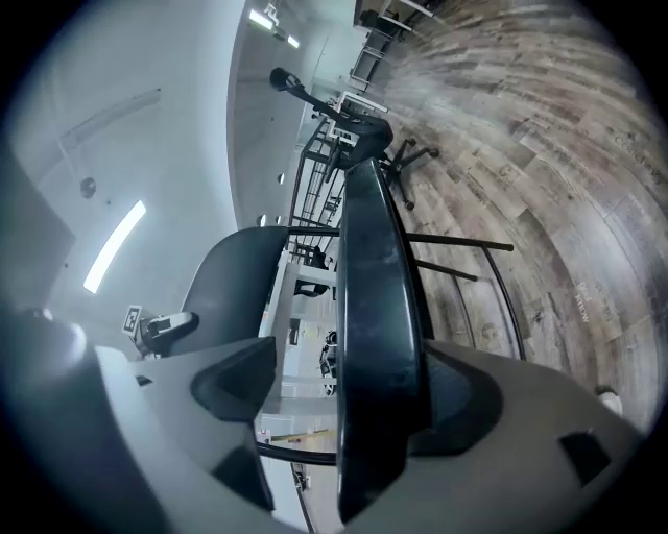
<question>The surface at column 354, row 130 or the surface at column 399, row 192: which one is nearer the camera?</question>
<answer>The surface at column 354, row 130 is closest.</answer>
<question>Measure the straight-line distance from the surface at column 353, row 122 to the surface at column 399, row 192. Roughly is fine.</question>
<answer>Best guess: 0.69 m.</answer>
<question>For my depth test, please say which of the surface at column 323, row 159 and the surface at column 353, row 122 is the farther object.</question>
<answer>It would be the surface at column 323, row 159.</answer>
<question>Given the surface at column 278, row 282 and the surface at column 346, row 159, return the one closer to the camera.</question>
<answer>The surface at column 278, row 282, by the look of it.</answer>
<question>The surface at column 323, row 159 to the surface at column 346, row 159, how far? Roughly is fine.</question>
<answer>I get 1.63 m.</answer>
<question>Give me the range from the camera to the surface at column 304, row 152. Roughly is fine.</question>
<answer>Maybe 2.07 m.</answer>
<question>How far does the surface at column 304, row 152 sit from the surface at column 354, row 130? Roughly is fine.</question>
<answer>Approximately 1.64 m.</answer>
